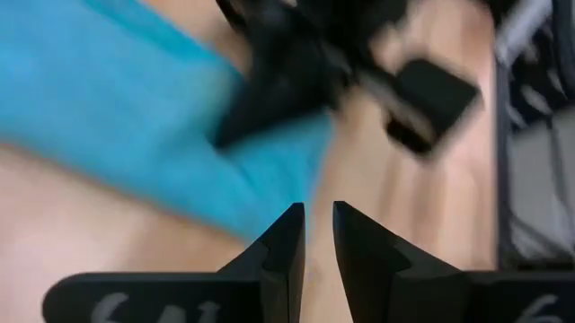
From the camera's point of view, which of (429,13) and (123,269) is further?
(429,13)

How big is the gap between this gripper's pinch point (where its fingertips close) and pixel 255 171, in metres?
0.079

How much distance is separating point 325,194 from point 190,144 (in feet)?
0.296

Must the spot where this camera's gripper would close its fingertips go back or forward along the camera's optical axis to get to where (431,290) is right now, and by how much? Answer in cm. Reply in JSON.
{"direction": "back", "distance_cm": 6.5}

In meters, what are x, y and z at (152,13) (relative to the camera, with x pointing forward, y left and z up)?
(0.199, 0.095, 0.105)

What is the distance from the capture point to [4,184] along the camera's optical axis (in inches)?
5.25

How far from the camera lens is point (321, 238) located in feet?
0.586

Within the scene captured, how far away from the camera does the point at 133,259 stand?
13.9cm

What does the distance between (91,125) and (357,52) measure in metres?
0.148

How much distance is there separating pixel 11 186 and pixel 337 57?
0.170 m

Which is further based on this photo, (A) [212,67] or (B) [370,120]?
(B) [370,120]

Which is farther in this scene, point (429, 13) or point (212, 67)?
point (429, 13)

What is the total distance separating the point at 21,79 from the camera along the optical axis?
0.497ft

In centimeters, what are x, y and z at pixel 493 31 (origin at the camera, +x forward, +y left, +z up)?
(39.6, -28.0, 18.3)

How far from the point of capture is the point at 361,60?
154 millimetres

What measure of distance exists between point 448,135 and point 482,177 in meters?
0.161

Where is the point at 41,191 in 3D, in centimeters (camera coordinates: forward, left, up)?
(13.7, 11.8, -1.3)

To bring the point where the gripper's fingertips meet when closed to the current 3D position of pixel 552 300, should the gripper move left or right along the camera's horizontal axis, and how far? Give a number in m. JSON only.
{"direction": "right", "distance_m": 0.022}

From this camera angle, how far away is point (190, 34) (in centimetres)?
20.9

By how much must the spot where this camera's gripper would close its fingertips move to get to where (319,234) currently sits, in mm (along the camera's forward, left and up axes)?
(70, -8, -24)

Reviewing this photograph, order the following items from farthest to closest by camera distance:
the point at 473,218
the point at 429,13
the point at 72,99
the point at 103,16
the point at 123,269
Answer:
1. the point at 429,13
2. the point at 473,218
3. the point at 103,16
4. the point at 72,99
5. the point at 123,269

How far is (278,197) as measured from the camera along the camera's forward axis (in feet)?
0.589

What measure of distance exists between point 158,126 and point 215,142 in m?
0.033

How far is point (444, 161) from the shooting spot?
0.249 m

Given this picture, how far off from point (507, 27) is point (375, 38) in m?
0.338

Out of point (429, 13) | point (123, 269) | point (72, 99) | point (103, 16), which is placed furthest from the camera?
point (429, 13)

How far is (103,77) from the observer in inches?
6.62
